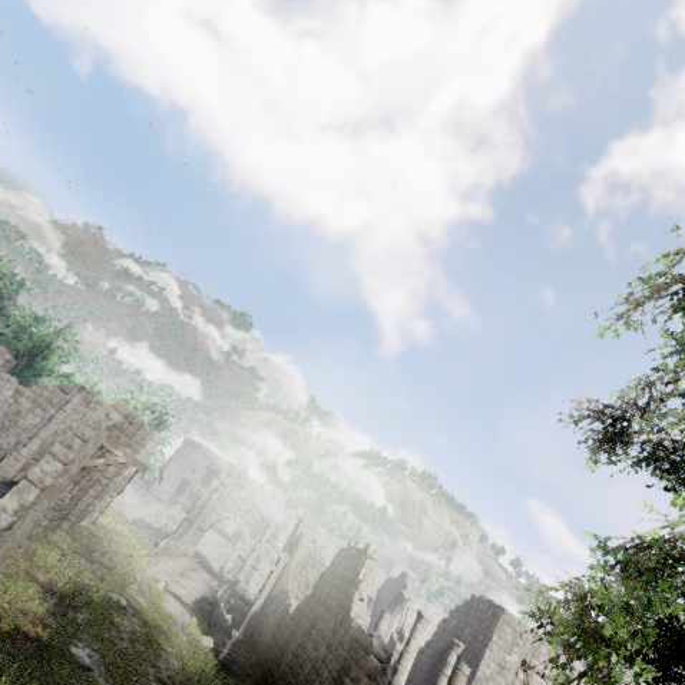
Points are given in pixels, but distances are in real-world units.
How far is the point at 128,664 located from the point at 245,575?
2801 centimetres

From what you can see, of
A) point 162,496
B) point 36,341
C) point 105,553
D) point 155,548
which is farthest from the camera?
point 162,496

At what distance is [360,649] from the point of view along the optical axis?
15.0 m

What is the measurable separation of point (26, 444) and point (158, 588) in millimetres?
10998

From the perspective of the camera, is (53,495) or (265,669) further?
(265,669)

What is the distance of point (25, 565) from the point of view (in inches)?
605

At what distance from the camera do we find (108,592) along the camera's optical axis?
1804cm

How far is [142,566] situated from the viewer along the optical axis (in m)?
25.7

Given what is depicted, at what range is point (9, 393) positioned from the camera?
75.2ft

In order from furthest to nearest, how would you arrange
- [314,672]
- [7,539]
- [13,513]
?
[314,672] > [13,513] > [7,539]

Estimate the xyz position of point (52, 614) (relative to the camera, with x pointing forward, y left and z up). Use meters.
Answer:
(13.68, 8.51, -7.89)

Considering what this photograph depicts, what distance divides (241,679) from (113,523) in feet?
50.7

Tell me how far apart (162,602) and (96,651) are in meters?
9.17

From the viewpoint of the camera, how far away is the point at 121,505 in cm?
4963

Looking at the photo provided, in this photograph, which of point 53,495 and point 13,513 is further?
point 13,513

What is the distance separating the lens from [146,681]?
534 inches

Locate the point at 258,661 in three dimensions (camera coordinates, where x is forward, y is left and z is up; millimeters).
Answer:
(23326, 4165, -15544)

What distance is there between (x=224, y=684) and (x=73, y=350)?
24.7 m

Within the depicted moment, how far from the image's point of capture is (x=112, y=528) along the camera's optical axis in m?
30.1

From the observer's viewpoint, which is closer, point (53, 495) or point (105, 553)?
point (53, 495)

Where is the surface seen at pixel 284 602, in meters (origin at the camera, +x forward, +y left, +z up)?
(25.53, 3.19, -13.95)

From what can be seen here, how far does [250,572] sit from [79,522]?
62.9 feet

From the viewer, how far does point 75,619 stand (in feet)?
46.9
